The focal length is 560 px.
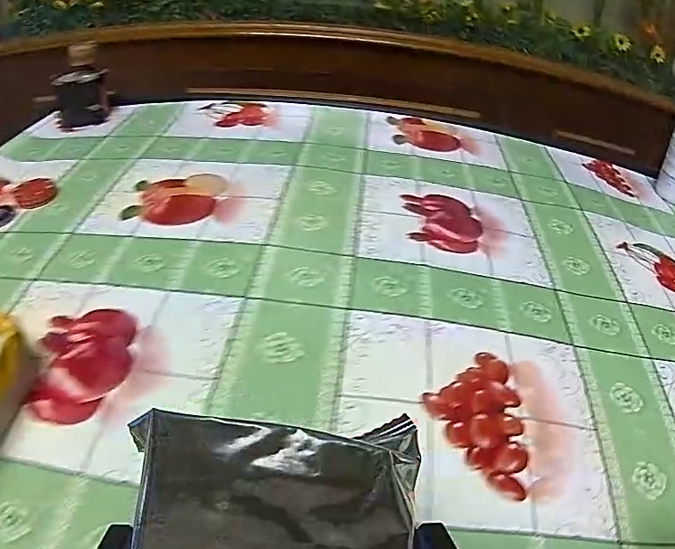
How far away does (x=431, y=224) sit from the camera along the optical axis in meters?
0.42

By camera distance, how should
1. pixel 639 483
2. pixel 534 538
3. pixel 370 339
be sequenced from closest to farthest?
pixel 534 538 < pixel 639 483 < pixel 370 339

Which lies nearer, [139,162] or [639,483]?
[639,483]

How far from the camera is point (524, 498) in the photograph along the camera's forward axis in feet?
0.75

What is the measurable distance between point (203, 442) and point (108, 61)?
131.4 centimetres

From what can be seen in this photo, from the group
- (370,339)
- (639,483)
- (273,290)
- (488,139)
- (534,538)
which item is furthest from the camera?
(488,139)

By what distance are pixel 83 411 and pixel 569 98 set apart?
1276 mm

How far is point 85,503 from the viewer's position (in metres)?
0.20

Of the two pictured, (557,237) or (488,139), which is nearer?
(557,237)

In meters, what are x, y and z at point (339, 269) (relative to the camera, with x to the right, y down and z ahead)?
(0.001, -0.004, 0.362)

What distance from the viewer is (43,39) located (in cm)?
116.3

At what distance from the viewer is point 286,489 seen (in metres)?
0.11

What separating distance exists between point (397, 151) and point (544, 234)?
0.17 m

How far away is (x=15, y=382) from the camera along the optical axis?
0.23 m

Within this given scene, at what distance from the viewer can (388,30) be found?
120.2cm

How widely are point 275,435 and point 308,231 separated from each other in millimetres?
285

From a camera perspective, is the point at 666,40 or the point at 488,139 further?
the point at 666,40

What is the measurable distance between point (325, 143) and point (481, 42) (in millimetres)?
862

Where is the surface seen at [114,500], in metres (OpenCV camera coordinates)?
(-0.094, 0.093, 0.207)

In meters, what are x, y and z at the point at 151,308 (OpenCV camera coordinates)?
(-0.108, 0.018, 0.313)

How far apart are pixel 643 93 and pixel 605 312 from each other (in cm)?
112.2

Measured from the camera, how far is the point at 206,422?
0.396 feet

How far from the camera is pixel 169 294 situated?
0.33 meters
